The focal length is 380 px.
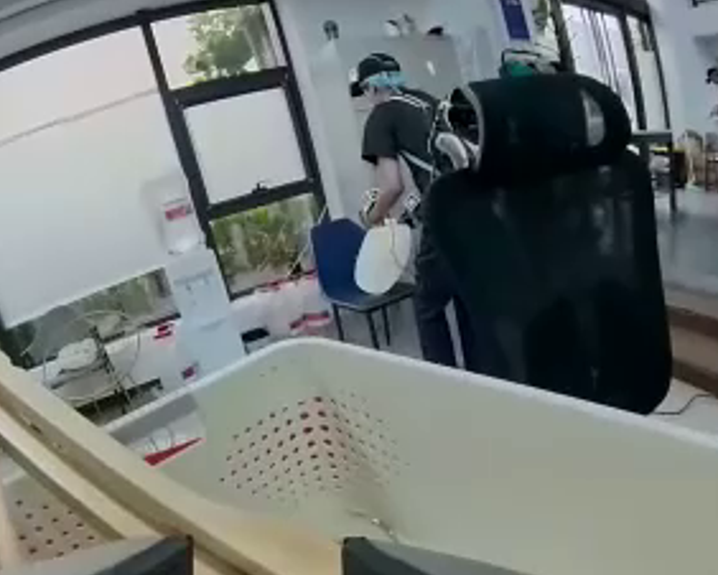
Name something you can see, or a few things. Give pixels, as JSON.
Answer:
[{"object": "container", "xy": [650, 492]}, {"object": "wooden hanger", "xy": [138, 482]}]

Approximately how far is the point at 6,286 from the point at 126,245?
95.7 centimetres

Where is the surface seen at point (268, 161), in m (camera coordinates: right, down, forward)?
(-0.653, -0.971, 2.859)

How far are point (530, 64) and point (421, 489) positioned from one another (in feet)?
12.382

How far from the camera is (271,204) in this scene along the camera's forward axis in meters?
2.954

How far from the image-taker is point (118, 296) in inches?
97.76

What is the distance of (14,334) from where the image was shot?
6.872 ft

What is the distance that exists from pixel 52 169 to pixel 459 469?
3040 millimetres

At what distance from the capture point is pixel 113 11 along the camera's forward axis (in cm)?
206.1

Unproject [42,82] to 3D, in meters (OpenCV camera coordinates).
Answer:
(-2.084, -1.555, 2.011)

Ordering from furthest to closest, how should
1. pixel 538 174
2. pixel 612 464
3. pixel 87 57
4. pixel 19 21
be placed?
pixel 87 57
pixel 19 21
pixel 538 174
pixel 612 464

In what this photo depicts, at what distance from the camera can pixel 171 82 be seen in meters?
2.435

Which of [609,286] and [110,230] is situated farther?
[110,230]

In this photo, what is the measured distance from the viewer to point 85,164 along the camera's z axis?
2240 mm

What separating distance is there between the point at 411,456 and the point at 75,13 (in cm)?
312.0

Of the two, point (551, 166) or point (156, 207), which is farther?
point (156, 207)

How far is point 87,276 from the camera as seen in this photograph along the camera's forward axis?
2.344 meters

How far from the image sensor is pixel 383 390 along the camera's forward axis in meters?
0.220
